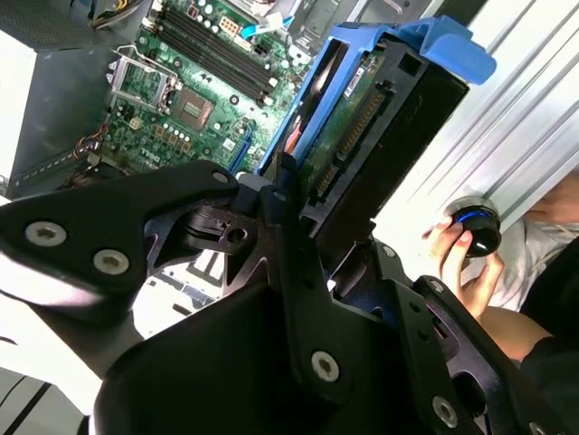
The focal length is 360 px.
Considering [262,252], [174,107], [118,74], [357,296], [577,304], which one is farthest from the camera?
[577,304]

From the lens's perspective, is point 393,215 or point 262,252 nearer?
point 262,252

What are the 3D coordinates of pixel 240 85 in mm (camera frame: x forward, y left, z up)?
(403, 54, 147)

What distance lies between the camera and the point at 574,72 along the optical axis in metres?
0.382

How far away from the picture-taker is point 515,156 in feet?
1.410

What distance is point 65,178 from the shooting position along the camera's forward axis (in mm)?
411

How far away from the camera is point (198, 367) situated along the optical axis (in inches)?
2.46

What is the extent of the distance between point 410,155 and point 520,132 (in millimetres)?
391

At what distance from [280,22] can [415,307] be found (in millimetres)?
311

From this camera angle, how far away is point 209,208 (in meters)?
0.108

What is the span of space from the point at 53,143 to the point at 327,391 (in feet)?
1.361

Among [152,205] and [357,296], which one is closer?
[152,205]

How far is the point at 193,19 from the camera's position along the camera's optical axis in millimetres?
376

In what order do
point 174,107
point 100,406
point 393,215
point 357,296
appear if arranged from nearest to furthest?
point 100,406 < point 357,296 < point 174,107 < point 393,215

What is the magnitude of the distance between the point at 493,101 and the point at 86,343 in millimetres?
461

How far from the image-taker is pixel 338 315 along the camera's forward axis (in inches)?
3.50

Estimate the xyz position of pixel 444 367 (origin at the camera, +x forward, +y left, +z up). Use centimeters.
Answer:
(8.2, -3.6, -3.5)

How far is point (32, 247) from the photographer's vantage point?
6.2cm

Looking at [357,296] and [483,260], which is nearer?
[357,296]

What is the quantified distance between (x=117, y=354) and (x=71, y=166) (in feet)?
1.446

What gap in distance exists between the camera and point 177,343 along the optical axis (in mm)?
64

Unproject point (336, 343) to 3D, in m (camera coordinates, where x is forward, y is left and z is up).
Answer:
(0.072, -0.010, -0.026)

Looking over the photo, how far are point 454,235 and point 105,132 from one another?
454 mm
